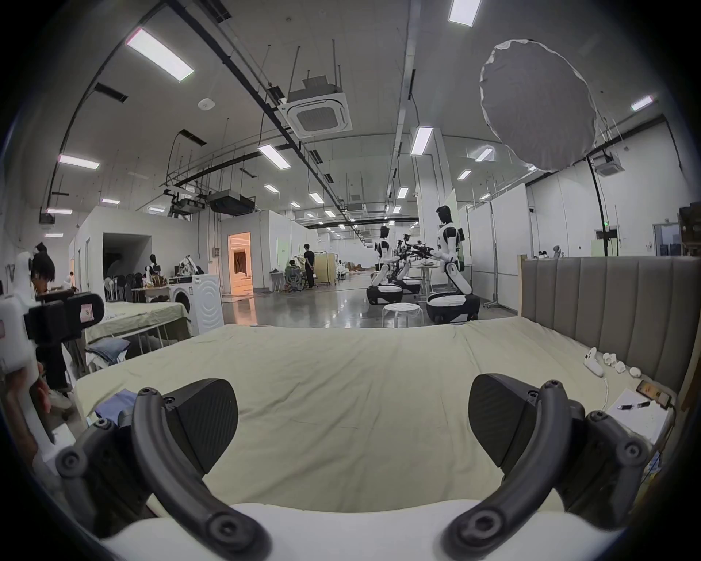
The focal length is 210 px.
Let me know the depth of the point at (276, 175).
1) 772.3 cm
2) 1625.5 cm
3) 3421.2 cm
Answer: 1
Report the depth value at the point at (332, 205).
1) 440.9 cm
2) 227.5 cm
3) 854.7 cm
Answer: 3
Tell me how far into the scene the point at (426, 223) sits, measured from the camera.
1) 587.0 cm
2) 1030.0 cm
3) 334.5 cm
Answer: 1
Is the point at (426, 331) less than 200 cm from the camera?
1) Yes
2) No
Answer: 1
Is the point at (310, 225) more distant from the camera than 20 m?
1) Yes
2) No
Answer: 2
